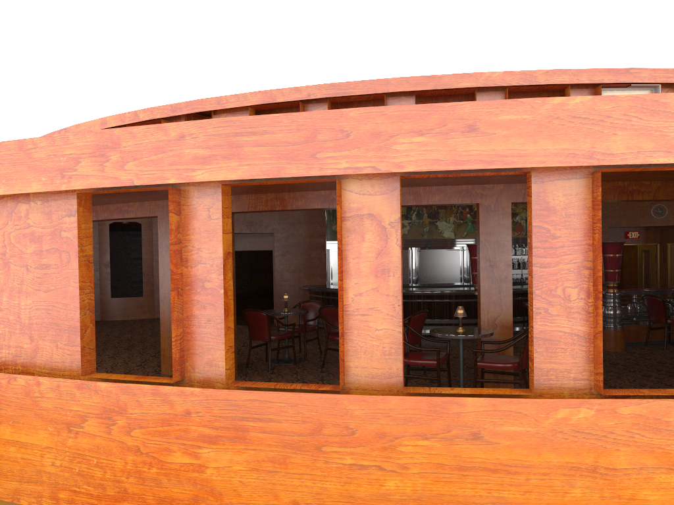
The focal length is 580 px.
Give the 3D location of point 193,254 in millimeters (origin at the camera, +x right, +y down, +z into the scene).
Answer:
(-1081, -44, 4389)

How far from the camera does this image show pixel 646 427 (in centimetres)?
365

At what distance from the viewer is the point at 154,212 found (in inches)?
298

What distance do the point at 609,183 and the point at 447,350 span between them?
2499mm

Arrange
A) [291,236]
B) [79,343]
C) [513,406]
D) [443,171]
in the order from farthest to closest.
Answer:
[291,236], [79,343], [443,171], [513,406]

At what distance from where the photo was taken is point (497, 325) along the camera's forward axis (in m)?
6.34

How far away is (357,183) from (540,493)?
2.35 m

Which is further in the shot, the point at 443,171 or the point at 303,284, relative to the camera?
the point at 303,284

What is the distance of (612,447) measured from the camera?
12.0 ft

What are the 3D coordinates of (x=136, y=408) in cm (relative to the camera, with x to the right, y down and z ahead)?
(-148, 110, 432)

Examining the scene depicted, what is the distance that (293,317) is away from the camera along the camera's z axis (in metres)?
15.4

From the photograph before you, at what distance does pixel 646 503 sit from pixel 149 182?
13.0ft

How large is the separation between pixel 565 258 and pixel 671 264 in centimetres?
1438

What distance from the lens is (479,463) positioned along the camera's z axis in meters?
3.76

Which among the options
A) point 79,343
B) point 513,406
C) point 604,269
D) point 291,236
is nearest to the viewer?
point 513,406

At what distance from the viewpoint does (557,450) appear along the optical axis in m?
3.69

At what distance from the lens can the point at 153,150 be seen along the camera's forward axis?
4224 millimetres

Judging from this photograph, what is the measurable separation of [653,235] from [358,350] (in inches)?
591

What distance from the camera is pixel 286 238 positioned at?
15393 mm

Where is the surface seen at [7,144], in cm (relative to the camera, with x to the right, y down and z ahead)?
(-267, -94, 472)

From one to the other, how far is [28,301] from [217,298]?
6.09ft

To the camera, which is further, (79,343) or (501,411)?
(79,343)
